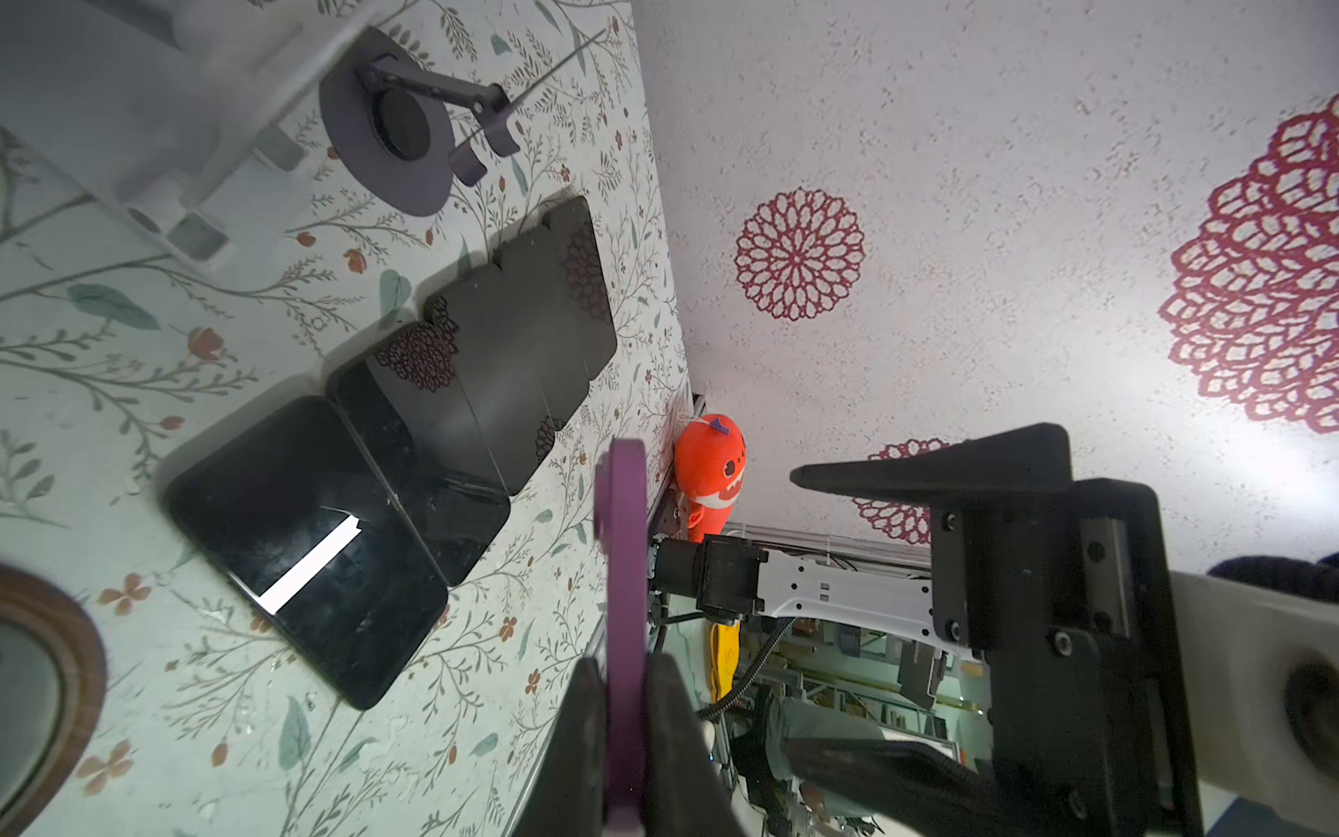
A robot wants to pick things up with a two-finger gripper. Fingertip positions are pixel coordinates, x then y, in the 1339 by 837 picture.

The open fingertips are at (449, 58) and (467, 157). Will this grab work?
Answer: Yes

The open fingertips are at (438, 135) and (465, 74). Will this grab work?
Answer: Yes

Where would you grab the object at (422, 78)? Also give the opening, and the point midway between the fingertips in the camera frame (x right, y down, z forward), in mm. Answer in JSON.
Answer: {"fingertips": [[434, 123], [464, 77]], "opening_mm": 37, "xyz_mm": [-89, -147, 234]}

